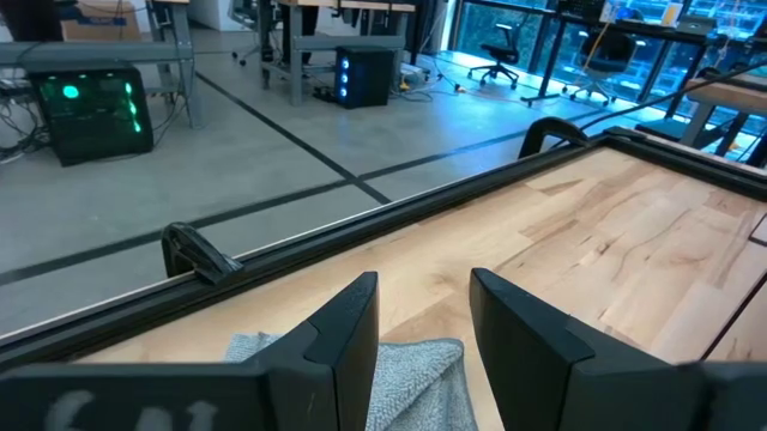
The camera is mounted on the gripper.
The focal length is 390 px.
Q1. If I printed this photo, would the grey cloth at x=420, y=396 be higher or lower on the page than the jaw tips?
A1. Lower.

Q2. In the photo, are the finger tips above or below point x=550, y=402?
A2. Above.

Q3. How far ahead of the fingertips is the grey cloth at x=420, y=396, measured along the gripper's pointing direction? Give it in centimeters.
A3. 7.9 cm.

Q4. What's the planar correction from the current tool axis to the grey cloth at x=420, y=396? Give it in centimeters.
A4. 0.8 cm right and 11.7 cm down.

